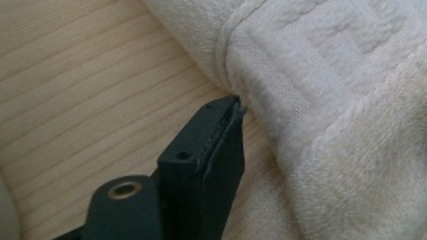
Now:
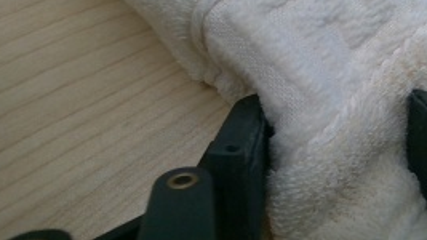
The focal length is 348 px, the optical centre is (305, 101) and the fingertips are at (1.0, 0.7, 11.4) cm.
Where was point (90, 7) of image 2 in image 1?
[146, 32]
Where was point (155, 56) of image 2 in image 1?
[201, 73]
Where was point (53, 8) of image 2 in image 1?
[118, 34]
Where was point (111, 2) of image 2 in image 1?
[162, 28]
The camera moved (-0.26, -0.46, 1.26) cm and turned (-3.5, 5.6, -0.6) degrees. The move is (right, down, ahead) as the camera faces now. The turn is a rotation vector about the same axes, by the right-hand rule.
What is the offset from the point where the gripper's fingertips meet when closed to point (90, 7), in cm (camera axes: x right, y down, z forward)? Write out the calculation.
Same point in image 1: (146, 32)
Lens distortion: small, but the parallax is too slight for a reliable depth
Depth ≈ 12.6 cm
Right of the camera = (x - centre x) · depth / focal length = (90 - 305) · 12.6 / 348 = -7.8 cm
Down from the camera = (y - centre y) · depth / focal length = (7 - 101) · 12.6 / 348 = -3.4 cm
From the fingertips = (right, down, depth) - fingertips = (-7.8, -3.4, 12.6) - (1.0, 0.7, 11.4) = (-8.8, -4.1, 1.2) cm
Between the fingers? no
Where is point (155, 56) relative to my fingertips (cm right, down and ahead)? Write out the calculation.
Same point in image 1: (201, 73)
Lens distortion: small
With the camera's turn undone = (201, 73) rotated by (3.5, -5.6, 0.6) degrees = (162, 49)
Disparity in x = 162 - 155 = 7 px, too small to triangulate
Depth ≈ 12.2 cm
Right of the camera = (x - centre x) · depth / focal length = (155 - 305) · 12.2 / 348 = -5.3 cm
Down from the camera = (y - centre y) · depth / focal length = (56 - 101) · 12.2 / 348 = -1.6 cm
From the fingertips = (right, down, depth) - fingertips = (-5.3, -1.6, 12.2) - (1.0, 0.7, 11.4) = (-6.3, -2.3, 0.8) cm
Between the fingers? no
